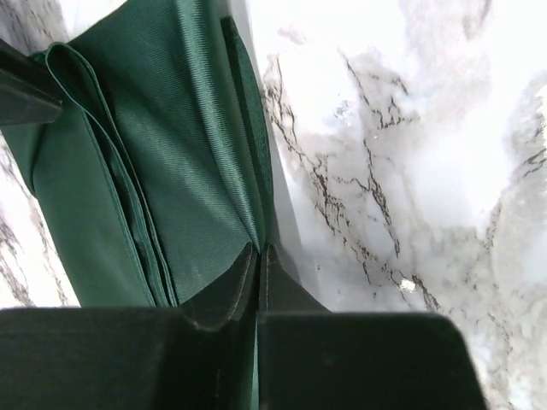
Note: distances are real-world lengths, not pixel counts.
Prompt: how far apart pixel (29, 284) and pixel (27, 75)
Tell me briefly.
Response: I get 189 mm.

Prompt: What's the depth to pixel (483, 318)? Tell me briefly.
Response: Pixel (483, 318) sits about 127 mm away.

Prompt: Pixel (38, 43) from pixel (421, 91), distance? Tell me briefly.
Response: Around 202 mm.

